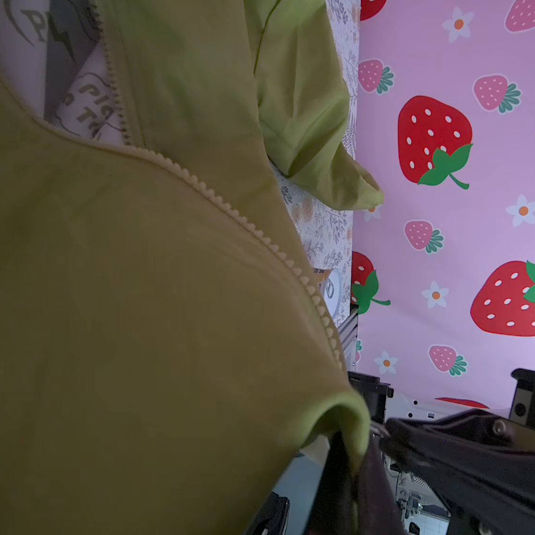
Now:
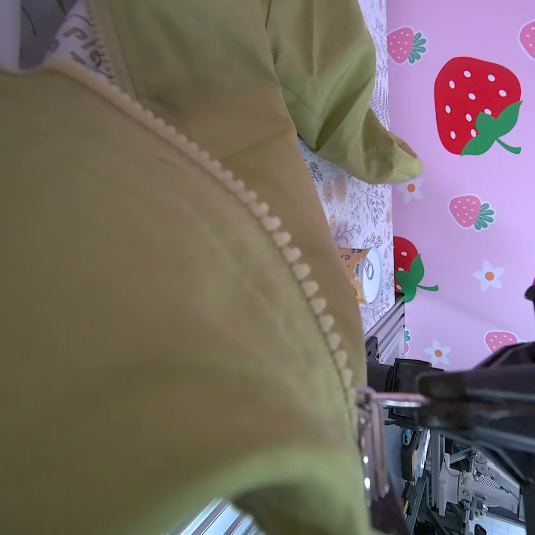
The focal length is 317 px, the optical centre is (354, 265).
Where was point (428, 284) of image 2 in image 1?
[381, 298]
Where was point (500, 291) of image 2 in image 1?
[444, 310]
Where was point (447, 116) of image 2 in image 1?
[408, 146]
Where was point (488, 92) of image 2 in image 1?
[445, 131]
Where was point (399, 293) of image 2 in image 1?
[354, 305]
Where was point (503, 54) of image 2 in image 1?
[459, 100]
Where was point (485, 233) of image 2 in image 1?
[434, 256]
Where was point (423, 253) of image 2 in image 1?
[379, 269]
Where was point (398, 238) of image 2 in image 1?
[356, 253]
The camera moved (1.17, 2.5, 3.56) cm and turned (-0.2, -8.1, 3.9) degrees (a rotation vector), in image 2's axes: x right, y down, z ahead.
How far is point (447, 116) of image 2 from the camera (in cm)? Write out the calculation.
Same point in image 1: (408, 146)
Lens distortion: small, but non-square pixels can throw off triangulation
Estimated depth: about 65.6 cm
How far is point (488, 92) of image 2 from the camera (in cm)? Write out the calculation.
Same point in image 1: (445, 131)
Lens distortion: small, but non-square pixels can throw off triangulation
Estimated depth: about 61.6 cm
